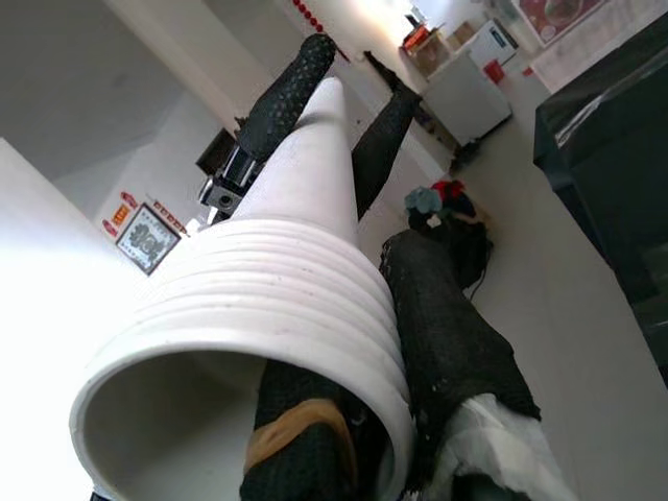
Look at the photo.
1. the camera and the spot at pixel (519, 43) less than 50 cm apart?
no
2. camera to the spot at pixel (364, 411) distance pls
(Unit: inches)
2.5 in
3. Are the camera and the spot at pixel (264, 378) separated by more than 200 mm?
no
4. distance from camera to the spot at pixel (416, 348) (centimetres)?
6.4 cm
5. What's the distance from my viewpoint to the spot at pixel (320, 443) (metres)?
0.059 m
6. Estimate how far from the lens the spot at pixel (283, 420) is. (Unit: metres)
0.062 m
